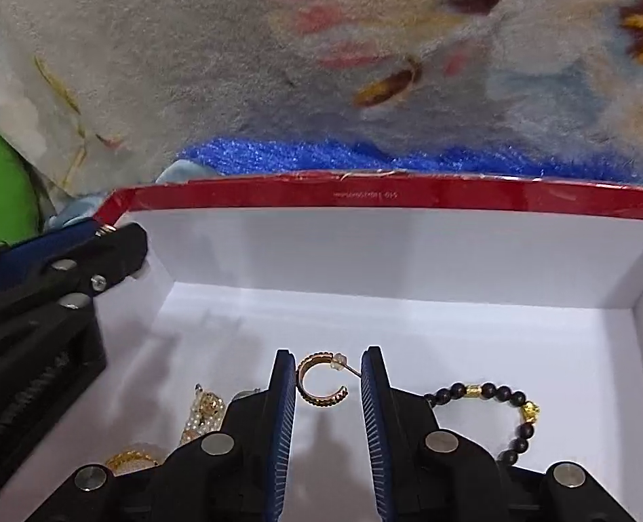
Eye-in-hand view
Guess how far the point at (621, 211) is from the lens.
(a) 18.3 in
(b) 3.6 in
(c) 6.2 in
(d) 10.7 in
(c) 6.2 in

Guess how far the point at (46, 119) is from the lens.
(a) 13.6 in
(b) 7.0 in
(a) 13.6 in

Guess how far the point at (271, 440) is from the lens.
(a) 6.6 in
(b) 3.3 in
(b) 3.3 in

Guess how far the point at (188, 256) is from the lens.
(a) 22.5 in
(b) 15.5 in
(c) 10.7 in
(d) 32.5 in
(c) 10.7 in

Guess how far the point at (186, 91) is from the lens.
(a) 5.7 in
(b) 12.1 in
(b) 12.1 in

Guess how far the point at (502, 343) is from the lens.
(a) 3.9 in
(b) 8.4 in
(b) 8.4 in

